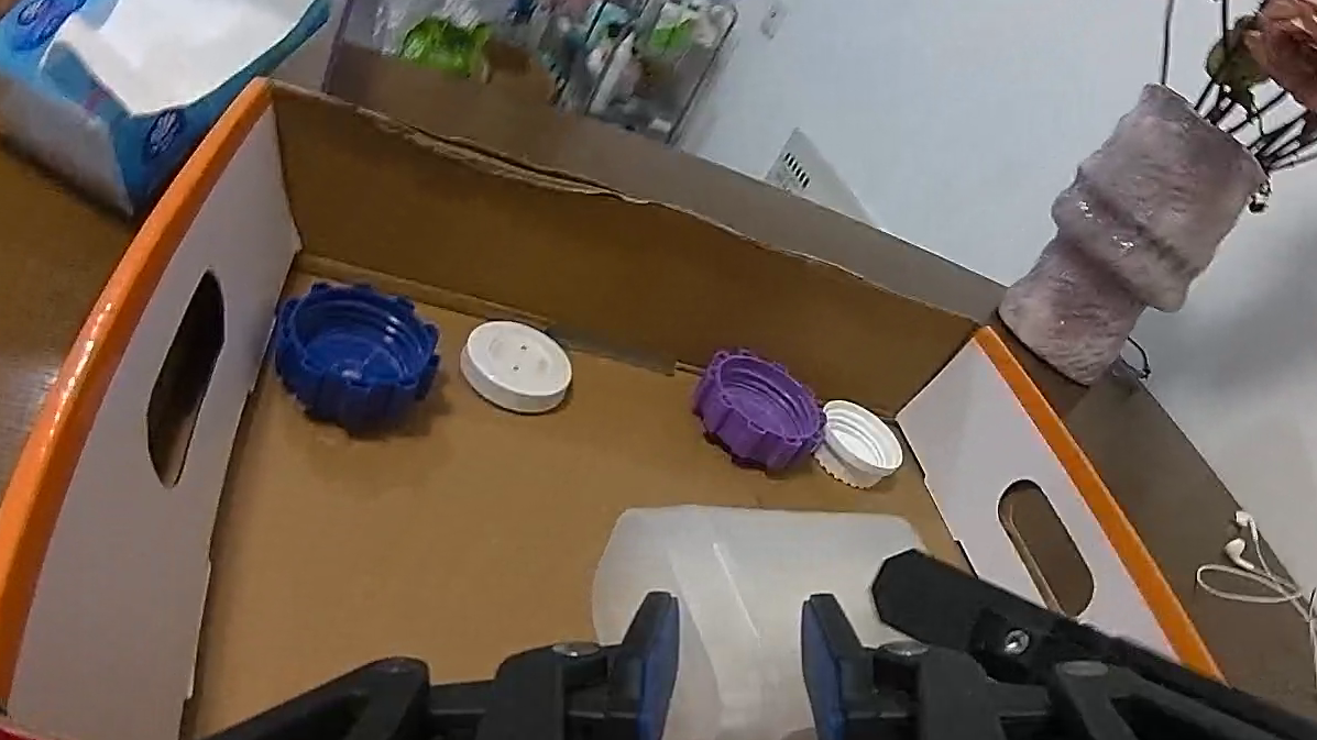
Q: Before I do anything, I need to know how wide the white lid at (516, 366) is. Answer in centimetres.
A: 4.1 centimetres
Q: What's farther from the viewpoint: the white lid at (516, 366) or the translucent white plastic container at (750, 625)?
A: the white lid
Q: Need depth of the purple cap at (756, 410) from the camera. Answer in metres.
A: 0.321 metres
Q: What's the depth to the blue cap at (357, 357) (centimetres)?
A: 23.1 centimetres
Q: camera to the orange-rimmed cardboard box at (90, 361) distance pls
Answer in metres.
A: 0.114 metres
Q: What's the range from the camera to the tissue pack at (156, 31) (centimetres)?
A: 21.7 centimetres
